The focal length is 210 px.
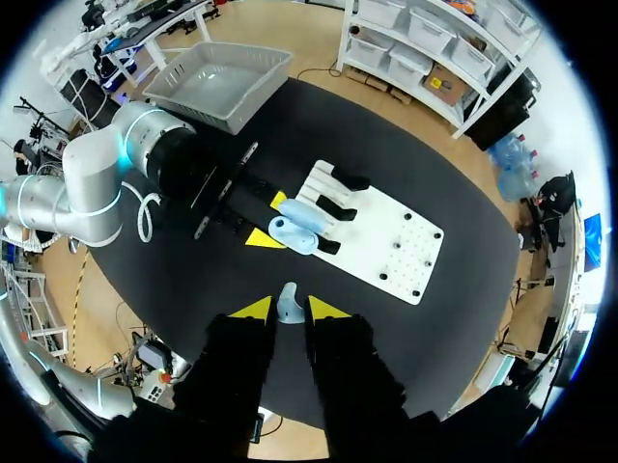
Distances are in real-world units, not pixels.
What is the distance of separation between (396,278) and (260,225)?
0.26m

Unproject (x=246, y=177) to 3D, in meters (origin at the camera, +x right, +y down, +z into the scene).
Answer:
(-0.056, -0.052, 0.217)

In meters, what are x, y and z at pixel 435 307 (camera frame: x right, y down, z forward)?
(0.276, 0.165, 0.317)

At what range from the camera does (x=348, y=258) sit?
13.10 inches

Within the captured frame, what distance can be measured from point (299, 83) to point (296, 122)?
5.40 inches

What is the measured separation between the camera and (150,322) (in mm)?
317

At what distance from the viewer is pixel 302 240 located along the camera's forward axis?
183 millimetres

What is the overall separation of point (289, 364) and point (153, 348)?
0.89m

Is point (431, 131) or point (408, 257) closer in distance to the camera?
point (408, 257)

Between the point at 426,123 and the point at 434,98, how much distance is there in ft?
0.79

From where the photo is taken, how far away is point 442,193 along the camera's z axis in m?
0.36

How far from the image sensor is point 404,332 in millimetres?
311

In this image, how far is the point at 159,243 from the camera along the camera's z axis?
13.59 inches

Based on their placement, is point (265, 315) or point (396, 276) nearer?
point (265, 315)

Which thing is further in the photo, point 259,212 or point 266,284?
point 259,212

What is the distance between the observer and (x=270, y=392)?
294 millimetres

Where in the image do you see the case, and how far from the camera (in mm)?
(294,232), 187 mm

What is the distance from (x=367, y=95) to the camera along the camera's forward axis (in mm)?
1300
